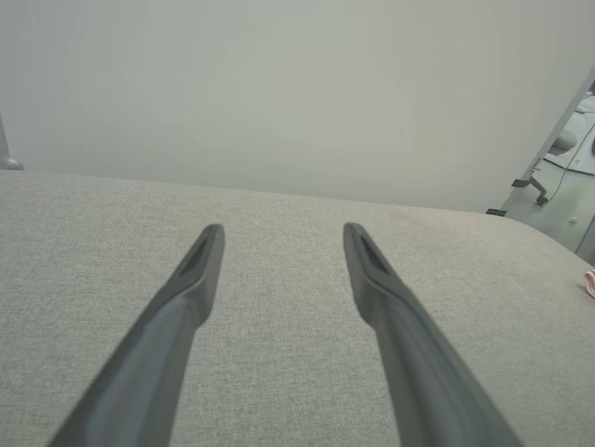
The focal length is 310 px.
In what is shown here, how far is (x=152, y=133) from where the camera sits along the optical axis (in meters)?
0.578

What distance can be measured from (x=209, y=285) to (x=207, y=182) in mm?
613

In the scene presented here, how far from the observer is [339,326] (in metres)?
0.262

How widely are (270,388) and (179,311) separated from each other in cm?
16.1

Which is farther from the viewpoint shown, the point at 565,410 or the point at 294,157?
the point at 294,157

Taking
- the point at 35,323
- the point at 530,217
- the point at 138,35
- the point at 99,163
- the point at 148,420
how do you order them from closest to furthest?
1. the point at 148,420
2. the point at 35,323
3. the point at 138,35
4. the point at 99,163
5. the point at 530,217

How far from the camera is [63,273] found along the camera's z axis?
231 mm

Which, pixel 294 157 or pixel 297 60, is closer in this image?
pixel 297 60

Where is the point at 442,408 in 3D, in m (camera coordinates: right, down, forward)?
(0.025, 0.032, 0.055)

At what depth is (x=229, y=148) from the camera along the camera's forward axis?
626 mm

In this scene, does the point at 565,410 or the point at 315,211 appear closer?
the point at 565,410

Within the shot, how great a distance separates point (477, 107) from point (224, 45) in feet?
1.778

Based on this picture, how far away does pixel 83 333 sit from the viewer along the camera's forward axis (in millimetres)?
197

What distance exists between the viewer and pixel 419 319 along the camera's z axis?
71 millimetres

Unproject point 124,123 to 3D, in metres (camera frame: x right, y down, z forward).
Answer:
(-0.341, -0.196, 0.559)

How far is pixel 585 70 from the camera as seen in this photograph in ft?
2.152

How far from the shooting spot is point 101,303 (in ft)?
0.717

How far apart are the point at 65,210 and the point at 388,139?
0.609m

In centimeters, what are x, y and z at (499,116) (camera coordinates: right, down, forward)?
(44.7, -23.8, 68.8)

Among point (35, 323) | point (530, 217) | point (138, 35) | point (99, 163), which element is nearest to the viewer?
point (35, 323)

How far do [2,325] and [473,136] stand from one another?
0.839 metres

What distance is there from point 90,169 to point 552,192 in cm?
318.7

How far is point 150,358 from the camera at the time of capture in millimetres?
62
